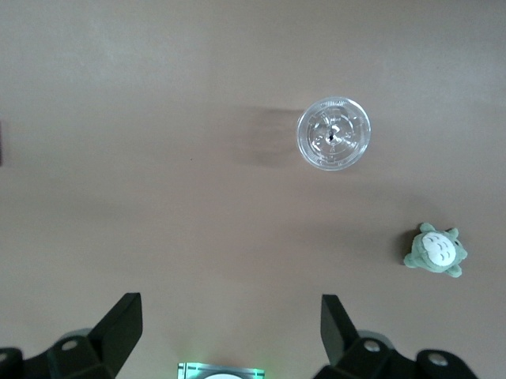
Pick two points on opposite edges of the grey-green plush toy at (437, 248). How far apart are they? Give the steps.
Real span ≈ 10.4 cm
Edges: (413, 243), (466, 255)
Span in pixels = √((466 - 413)² + (255 - 243)²) = 54 px
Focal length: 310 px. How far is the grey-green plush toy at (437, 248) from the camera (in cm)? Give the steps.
Distance = focal length × real span / span in pixels = 310 × 10.4 / 54 = 59.7 cm
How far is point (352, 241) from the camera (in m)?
0.609
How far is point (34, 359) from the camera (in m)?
0.104
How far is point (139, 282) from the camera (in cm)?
63.0
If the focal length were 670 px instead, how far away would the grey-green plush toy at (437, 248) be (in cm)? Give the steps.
Distance = focal length × real span / span in pixels = 670 × 10.4 / 54 = 129.0 cm
